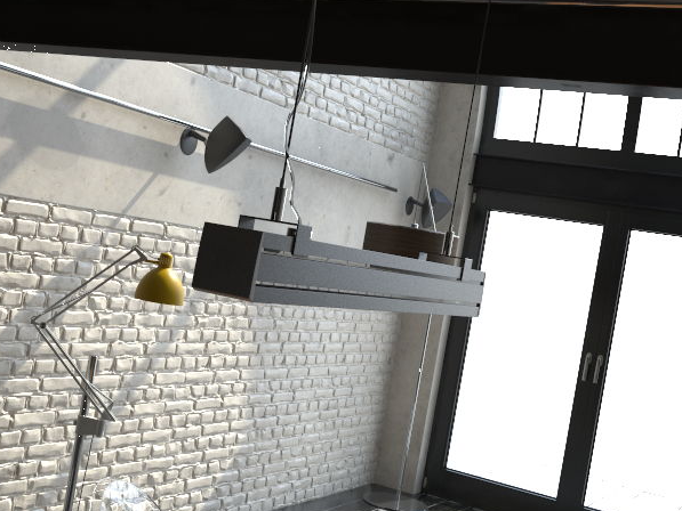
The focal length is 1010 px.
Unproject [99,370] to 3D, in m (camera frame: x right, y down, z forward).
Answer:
(-1.16, 0.55, 4.86)

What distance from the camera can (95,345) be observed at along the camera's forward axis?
481 centimetres

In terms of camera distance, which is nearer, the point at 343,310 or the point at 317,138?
the point at 317,138

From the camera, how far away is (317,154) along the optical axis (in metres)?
6.34

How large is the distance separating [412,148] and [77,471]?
4.19 meters

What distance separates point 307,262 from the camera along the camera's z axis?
1.80m

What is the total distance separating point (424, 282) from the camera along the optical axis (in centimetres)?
227

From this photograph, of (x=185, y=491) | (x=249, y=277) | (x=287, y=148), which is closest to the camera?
(x=249, y=277)

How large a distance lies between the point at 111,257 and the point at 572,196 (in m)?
3.77

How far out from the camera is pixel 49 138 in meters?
4.34

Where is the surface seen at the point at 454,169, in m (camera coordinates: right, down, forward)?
(0.86, -0.66, 7.74)

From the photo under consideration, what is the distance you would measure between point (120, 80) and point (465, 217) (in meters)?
3.71

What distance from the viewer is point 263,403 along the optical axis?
6235 millimetres

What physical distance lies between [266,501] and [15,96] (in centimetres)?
334

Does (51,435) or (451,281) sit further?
(51,435)

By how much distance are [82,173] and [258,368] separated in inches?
79.9

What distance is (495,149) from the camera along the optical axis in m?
7.72

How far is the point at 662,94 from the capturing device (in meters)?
2.54

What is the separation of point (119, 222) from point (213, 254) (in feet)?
10.6

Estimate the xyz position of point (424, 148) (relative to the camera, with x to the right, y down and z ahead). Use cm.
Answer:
(64, -82, 773)

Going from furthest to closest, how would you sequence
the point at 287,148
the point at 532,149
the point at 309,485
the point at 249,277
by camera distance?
the point at 532,149
the point at 309,485
the point at 287,148
the point at 249,277

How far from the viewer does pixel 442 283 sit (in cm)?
236

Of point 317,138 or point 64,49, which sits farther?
point 317,138
